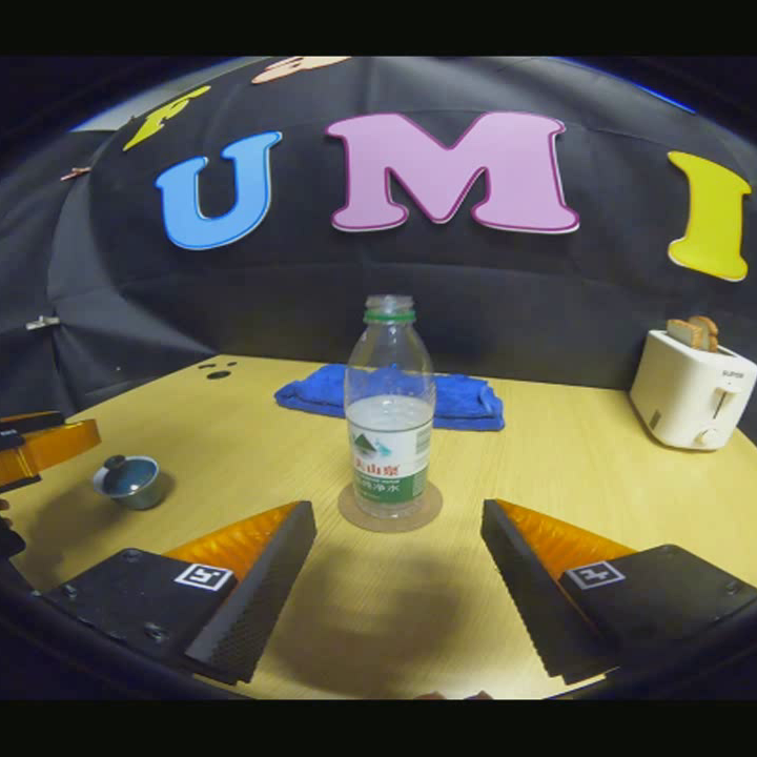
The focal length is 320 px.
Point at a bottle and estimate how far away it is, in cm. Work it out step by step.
Pixel: (389, 371)
Edge pixels: (344, 406), (434, 406)
Apparent span = 434 - 344 = 90 px
Actual span: about 6.2 cm
Depth = focal length * actual span / apparent span = 320 * 6.2 / 90 = 22.0 cm
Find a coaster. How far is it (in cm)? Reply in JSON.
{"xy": [412, 518], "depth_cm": 26.1}
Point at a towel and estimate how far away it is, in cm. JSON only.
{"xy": [468, 408], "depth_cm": 43.7}
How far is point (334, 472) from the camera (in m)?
0.326
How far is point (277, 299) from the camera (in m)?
0.568
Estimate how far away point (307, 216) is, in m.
0.435
